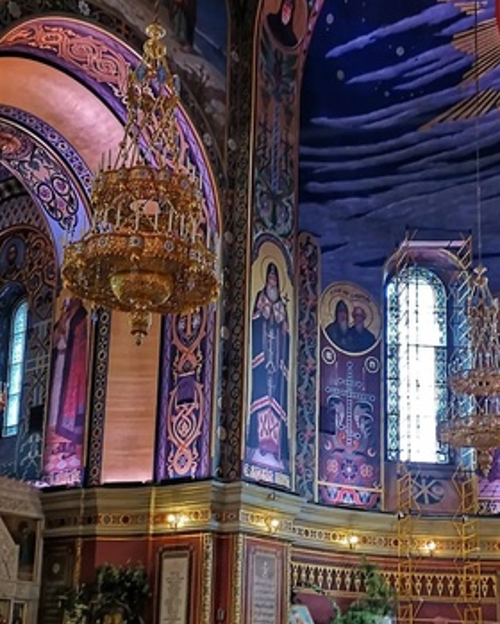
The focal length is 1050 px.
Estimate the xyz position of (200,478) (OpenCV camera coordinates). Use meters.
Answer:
(-0.82, 2.80, 17.59)

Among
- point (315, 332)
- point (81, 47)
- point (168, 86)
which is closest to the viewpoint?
point (168, 86)

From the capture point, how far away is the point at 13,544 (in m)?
18.7

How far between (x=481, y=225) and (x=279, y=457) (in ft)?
23.8

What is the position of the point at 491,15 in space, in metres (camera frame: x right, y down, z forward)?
(4.98, -6.12, 21.88)

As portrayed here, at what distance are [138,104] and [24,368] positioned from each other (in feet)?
36.2

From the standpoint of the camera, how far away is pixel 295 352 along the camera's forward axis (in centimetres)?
1967

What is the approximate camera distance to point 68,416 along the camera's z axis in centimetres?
2028

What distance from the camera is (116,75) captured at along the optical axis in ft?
58.9

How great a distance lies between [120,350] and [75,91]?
4715 millimetres

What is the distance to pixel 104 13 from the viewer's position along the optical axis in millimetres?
16940

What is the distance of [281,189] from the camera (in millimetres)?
19830

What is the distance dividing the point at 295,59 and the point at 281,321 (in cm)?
529

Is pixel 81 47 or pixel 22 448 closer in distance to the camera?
pixel 81 47

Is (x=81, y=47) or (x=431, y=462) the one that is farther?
(x=431, y=462)

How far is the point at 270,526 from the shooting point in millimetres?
18021

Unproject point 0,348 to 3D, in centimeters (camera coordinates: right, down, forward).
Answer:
(-548, 81, 2321)

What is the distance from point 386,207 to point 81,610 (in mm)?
10600

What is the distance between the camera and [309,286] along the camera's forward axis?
21239 millimetres

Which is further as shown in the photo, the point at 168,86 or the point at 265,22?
the point at 265,22

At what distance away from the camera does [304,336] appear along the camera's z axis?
67.9 feet

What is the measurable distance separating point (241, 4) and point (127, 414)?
26.0 feet

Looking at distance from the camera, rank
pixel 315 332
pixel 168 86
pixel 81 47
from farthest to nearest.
pixel 315 332
pixel 81 47
pixel 168 86
